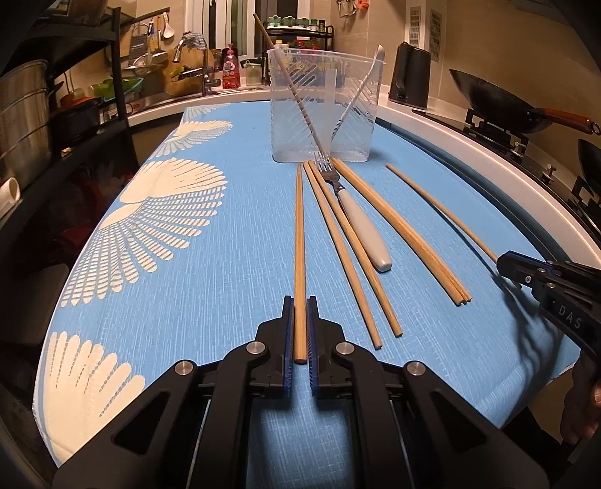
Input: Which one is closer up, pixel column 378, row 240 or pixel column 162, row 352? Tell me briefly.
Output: Pixel column 162, row 352, it seems.
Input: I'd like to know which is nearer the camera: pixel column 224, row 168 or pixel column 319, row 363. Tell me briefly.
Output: It looks like pixel column 319, row 363 is nearer.
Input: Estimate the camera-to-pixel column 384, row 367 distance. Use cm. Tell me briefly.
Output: Roughly 7.1 cm.
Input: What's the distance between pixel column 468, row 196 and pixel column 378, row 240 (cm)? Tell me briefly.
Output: I'd say 21.4 cm.
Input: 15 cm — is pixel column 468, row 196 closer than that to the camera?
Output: no
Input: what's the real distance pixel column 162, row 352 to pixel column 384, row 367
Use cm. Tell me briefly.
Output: Around 11.4 cm, point to point.
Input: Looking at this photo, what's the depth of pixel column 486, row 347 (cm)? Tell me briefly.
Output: I'd estimate 10.4 cm.
